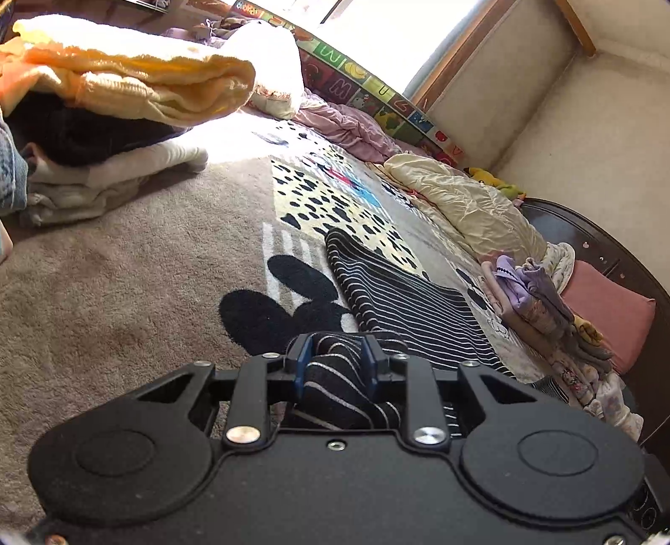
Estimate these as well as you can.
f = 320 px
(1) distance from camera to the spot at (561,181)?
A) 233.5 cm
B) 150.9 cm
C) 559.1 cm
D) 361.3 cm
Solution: B
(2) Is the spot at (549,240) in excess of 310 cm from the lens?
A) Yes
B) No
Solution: B
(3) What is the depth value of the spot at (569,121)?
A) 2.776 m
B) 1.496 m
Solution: B
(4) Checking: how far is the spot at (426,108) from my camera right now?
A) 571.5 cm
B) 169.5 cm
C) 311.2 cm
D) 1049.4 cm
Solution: B
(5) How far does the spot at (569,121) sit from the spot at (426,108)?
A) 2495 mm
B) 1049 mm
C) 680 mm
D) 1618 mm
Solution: B
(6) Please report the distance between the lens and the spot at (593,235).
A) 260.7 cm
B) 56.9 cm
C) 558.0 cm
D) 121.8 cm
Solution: D
